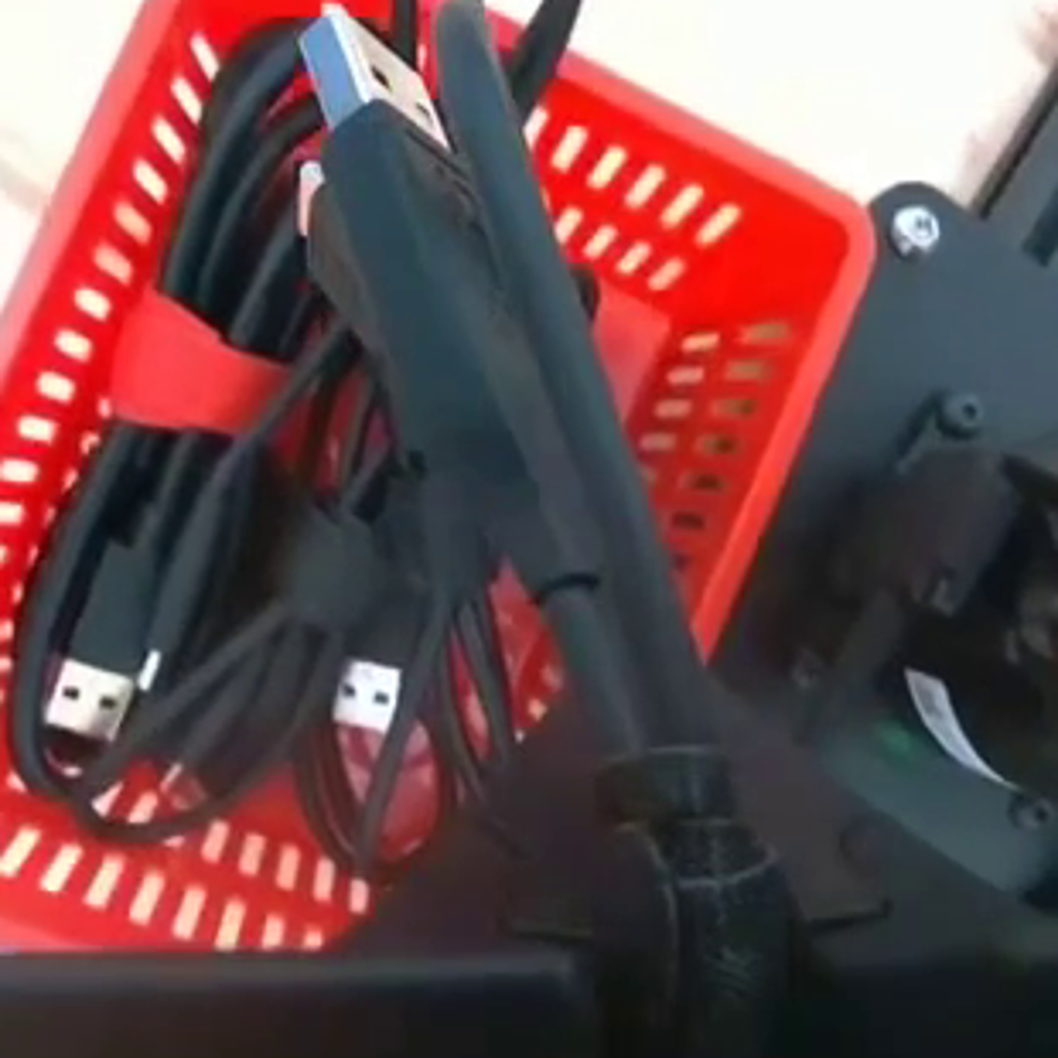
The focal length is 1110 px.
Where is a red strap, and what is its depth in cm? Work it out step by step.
Location: (192, 383)
Edge pixels: (118, 342), (250, 421)
Size in pixels = √((250 - 118)² + (421 - 342)²) = 154 px
Real size ≈ 2.2 cm
Depth = focal length × real size / size in pixels = 1110 × 2.2 / 154 = 15.9 cm
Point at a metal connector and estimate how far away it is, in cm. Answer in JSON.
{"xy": [87, 704], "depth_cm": 17.2}
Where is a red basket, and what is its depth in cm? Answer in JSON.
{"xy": [725, 244], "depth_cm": 18.9}
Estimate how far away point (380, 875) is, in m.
0.19
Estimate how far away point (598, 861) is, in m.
0.07
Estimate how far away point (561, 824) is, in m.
0.07
